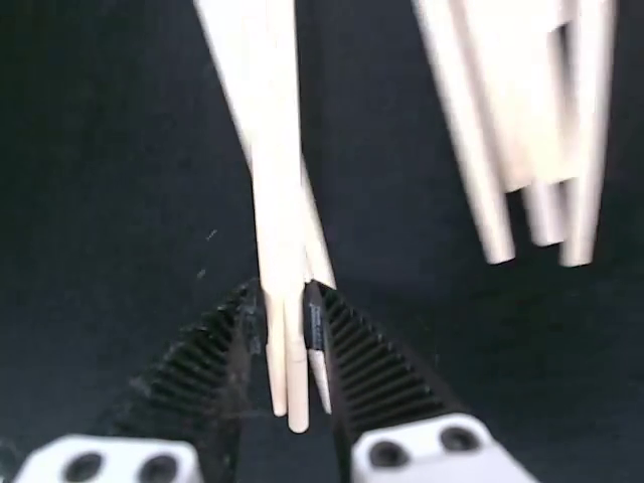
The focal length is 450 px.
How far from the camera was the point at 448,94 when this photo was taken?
0.378 feet

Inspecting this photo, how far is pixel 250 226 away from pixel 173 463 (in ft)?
0.219

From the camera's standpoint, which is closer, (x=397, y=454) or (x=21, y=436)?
(x=397, y=454)

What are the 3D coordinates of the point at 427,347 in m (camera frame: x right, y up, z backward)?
(0.031, -0.034, -0.147)

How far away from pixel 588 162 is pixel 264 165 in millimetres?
88

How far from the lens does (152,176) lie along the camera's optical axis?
0.119 meters

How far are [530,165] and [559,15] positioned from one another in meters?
0.037

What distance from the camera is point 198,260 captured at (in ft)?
0.426

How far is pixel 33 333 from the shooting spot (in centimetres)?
13.7

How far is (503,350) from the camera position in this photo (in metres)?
0.149

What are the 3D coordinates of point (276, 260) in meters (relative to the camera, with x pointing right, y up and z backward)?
(-0.015, -0.005, -0.118)

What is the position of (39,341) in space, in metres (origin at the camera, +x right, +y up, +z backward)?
(-0.089, -0.030, -0.138)

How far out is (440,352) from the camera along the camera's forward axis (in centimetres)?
14.8

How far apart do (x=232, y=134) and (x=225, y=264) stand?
3.7 cm

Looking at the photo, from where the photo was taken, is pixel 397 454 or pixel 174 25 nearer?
pixel 397 454

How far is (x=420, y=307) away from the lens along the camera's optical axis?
5.54 inches

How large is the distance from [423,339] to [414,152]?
6.1cm

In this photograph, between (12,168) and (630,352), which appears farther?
(630,352)

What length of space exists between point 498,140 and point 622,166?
3.7cm

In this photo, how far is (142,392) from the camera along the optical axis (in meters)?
0.089

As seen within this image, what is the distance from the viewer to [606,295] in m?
0.142

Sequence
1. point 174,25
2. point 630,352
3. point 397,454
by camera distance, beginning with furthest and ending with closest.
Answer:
point 630,352 > point 174,25 > point 397,454

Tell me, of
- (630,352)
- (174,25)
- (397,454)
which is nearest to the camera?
(397,454)
